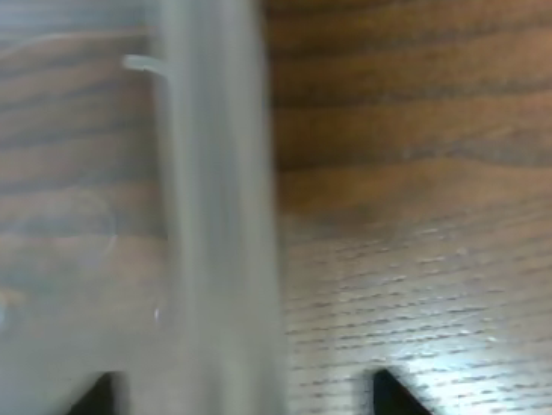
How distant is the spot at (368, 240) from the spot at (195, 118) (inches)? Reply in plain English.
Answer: ~2.3 in
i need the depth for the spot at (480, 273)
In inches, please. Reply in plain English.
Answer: Somewhere near 5.3 in.
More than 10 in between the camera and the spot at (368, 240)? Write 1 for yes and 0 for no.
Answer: 0
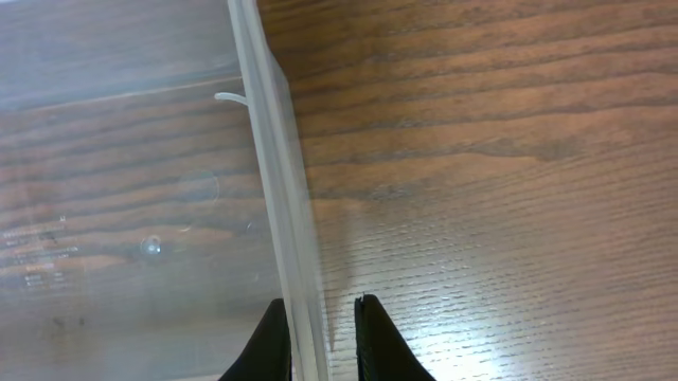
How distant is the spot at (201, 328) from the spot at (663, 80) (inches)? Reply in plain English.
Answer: ~10.6 in
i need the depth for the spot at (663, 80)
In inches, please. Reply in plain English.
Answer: Somewhere near 6.5 in.
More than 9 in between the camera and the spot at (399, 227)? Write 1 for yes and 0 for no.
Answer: 0
